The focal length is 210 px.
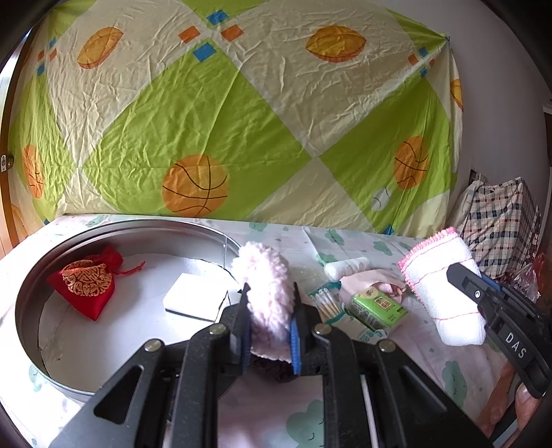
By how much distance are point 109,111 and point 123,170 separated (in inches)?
5.79

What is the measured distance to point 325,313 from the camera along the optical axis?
0.203 metres

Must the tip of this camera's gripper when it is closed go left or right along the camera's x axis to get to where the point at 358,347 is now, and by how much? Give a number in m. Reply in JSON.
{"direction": "right", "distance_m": 0.036}

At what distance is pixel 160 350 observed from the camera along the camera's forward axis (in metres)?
0.062

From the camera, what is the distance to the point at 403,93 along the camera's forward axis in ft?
1.194

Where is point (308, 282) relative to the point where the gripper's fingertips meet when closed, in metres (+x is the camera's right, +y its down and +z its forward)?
(0.057, 0.035, 0.173)

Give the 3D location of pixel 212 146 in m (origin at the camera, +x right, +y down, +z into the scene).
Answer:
(-0.114, -0.177, 0.382)

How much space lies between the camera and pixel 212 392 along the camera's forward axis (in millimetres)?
48

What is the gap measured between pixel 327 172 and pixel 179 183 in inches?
13.08

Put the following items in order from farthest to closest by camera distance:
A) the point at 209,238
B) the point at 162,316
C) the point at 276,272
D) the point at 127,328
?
1. the point at 209,238
2. the point at 162,316
3. the point at 127,328
4. the point at 276,272

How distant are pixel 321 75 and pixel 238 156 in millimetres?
256

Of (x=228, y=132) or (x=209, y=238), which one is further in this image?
(x=228, y=132)

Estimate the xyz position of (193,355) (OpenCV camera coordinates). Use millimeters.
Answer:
(-27, 42, 62)

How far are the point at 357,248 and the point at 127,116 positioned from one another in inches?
22.87

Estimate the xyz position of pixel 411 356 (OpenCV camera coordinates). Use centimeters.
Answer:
(16.5, 14.1, 17.5)

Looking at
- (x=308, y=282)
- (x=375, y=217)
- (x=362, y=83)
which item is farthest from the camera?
(x=375, y=217)

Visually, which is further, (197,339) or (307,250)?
(307,250)

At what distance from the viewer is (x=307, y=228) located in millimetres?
498

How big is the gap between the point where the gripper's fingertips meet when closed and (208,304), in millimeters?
97

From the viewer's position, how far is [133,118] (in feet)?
1.054

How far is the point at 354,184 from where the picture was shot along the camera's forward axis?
0.489m

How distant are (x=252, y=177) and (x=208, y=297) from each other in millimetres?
295

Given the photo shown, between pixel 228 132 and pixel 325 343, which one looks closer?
pixel 325 343

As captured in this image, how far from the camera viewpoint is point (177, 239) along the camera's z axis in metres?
0.297

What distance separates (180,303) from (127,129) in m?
0.388

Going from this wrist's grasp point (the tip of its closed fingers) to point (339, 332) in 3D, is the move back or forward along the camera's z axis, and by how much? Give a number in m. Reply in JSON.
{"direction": "back", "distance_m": 0.054}

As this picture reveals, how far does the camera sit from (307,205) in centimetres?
50.0
